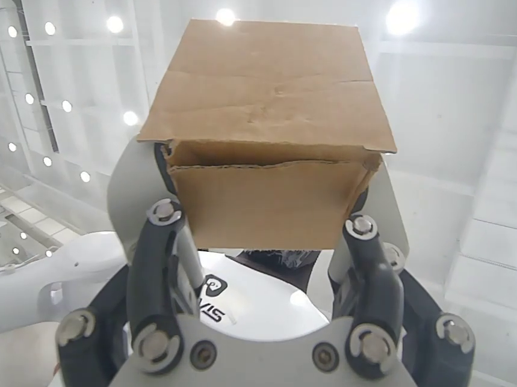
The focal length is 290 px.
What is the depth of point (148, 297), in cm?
6.9
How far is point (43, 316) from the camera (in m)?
0.395
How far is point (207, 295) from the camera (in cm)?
29.7
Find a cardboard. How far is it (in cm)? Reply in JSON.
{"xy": [270, 117], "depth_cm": 9.3}
